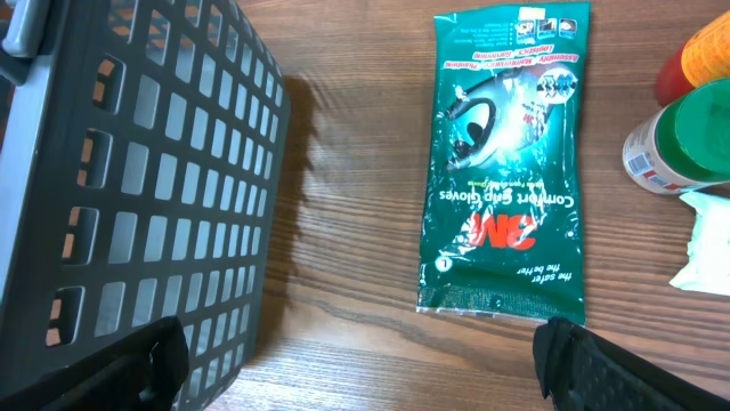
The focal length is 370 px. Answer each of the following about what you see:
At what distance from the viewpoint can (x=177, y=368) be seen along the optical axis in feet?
0.30

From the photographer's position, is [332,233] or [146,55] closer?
[146,55]

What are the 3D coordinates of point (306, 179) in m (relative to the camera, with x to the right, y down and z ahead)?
(-0.065, -0.029, 0.402)

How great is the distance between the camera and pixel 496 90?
34.4 cm

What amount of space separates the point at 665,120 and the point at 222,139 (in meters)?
0.32

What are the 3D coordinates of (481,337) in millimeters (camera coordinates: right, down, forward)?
(107, 120, 340)

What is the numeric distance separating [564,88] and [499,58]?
65mm

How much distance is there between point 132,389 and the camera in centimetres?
7.5

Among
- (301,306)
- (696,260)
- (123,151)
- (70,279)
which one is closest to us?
(70,279)

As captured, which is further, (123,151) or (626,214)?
(626,214)

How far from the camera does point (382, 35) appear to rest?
40.0cm

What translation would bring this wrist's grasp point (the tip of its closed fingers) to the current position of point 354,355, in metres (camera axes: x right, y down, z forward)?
(-0.011, 0.114, 0.272)

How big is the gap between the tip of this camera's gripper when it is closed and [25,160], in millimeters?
143

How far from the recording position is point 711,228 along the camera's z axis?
286 millimetres

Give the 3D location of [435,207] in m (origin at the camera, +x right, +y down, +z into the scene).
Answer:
(0.065, 0.001, 0.350)

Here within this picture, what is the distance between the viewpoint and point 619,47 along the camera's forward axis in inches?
13.33

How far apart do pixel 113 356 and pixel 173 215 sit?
0.17 meters

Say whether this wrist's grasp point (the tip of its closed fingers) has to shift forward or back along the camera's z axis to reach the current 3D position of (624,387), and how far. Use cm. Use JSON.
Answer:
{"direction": "back", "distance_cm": 2.9}

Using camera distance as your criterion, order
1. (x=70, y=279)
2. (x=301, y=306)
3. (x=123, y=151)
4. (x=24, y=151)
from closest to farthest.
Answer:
(x=24, y=151)
(x=70, y=279)
(x=123, y=151)
(x=301, y=306)

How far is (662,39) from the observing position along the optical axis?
1.085ft

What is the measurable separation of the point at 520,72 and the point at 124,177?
32.5cm

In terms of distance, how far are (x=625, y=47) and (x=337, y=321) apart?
1.240 feet

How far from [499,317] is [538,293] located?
43 mm

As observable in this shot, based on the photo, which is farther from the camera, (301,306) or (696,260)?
(301,306)

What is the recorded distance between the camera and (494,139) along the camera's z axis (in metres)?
0.34

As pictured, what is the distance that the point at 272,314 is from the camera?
0.39 metres

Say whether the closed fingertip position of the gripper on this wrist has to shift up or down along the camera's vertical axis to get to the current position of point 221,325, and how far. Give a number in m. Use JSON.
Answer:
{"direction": "down", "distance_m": 0.064}
